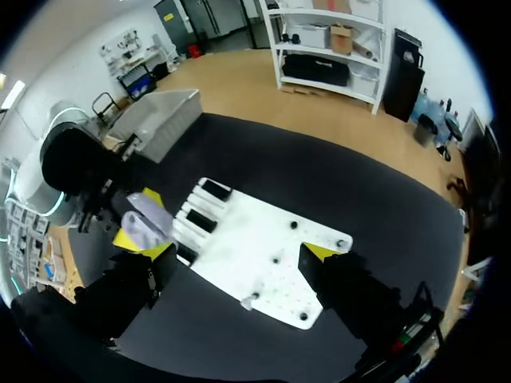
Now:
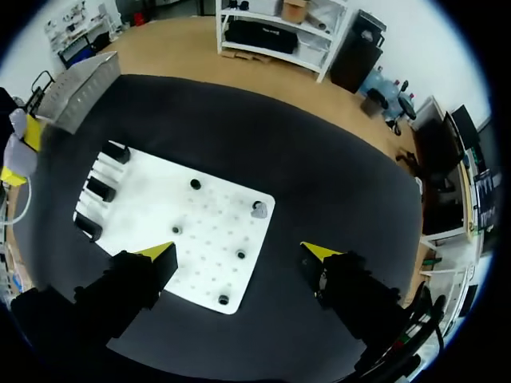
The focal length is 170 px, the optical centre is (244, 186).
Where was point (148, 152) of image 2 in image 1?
[247, 194]
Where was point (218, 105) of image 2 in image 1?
[305, 155]
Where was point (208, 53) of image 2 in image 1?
[269, 88]
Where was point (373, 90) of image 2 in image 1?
[422, 116]
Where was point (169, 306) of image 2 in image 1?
[255, 321]
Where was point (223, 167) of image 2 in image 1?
[314, 211]
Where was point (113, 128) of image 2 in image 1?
[206, 165]
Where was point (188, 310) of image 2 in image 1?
[270, 326]
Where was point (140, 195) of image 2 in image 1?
[242, 230]
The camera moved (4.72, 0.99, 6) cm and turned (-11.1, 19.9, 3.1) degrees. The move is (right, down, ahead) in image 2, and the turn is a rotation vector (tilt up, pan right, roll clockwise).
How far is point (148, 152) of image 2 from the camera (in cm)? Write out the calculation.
Same point in image 1: (247, 194)
Lens distortion: too large to triangulate
Depth by eye ~ 22.6 cm
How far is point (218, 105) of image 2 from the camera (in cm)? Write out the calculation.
Same point in image 1: (305, 155)
Lens distortion: too large to triangulate
Depth by eye ~ 26.2 cm
